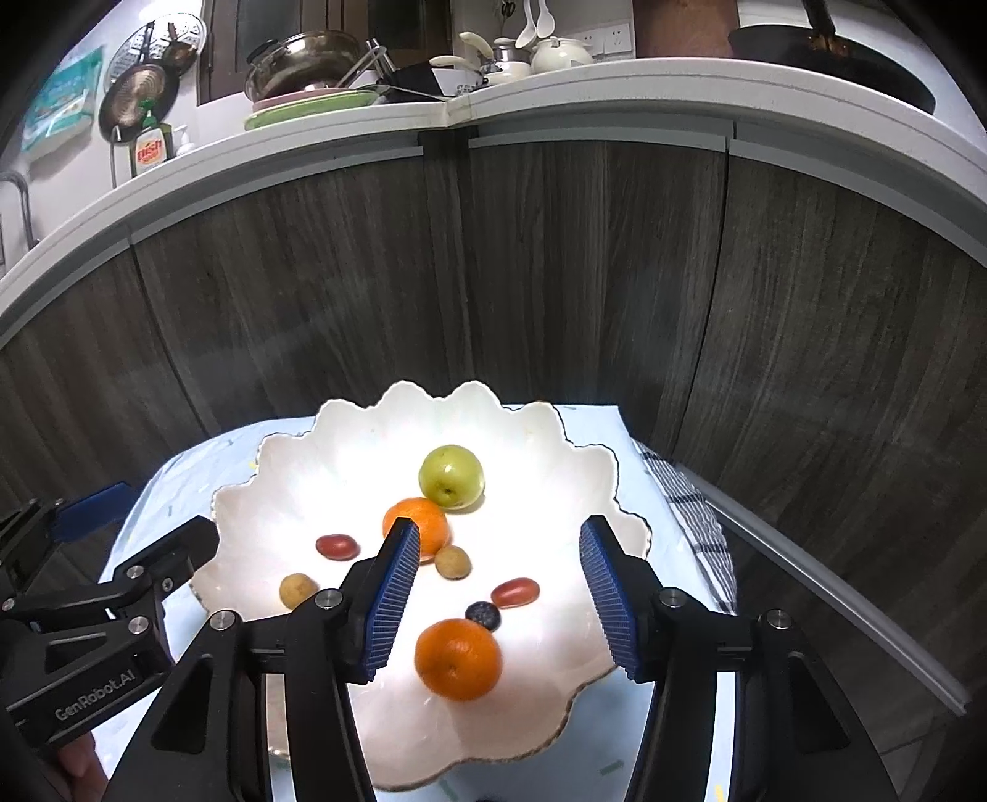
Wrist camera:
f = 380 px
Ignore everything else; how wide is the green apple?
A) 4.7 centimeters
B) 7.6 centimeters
A)

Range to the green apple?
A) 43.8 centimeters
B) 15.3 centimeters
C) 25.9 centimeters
C)

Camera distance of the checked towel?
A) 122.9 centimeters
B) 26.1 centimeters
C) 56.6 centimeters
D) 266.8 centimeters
B)

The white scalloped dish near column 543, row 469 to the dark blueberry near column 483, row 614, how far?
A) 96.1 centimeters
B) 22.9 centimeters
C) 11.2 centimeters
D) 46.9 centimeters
C)

